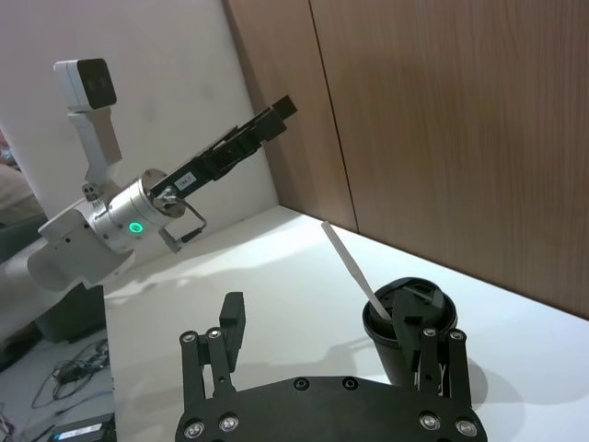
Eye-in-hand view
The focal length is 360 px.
[request] From the camera, how far is the spot at pixel <567, 30> (cm)? Roughly is fine.
[reply] 32 cm
[request] As seen in the photo, which lies farther from the camera: the spot at pixel <457, 391> or the spot at pixel <284, 45>?
[reply] The spot at pixel <284, 45>
[request] Which one's further back, the spot at pixel <317, 279> or the spot at pixel <302, 342>?
[reply] The spot at pixel <317, 279>
[request] Which of the spot at pixel <448, 80> and the spot at pixel <123, 315> is at the front, depth-wise?
[reply] The spot at pixel <448, 80>
[request] Give me the direct distance from the spot at pixel <457, 391> to the spot at pixel <567, 30>. Report lengths in cm. Roughly is fine.
[reply] 35 cm
